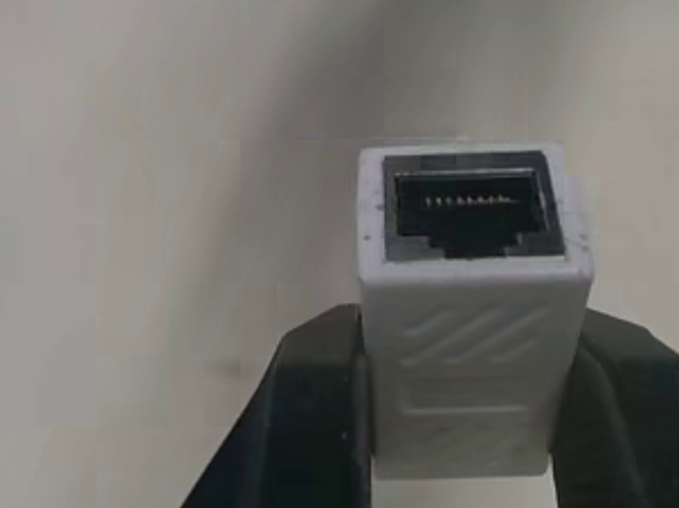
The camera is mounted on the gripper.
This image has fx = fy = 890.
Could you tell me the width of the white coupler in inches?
0.8 in
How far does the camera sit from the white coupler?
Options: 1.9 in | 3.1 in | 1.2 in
3.1 in
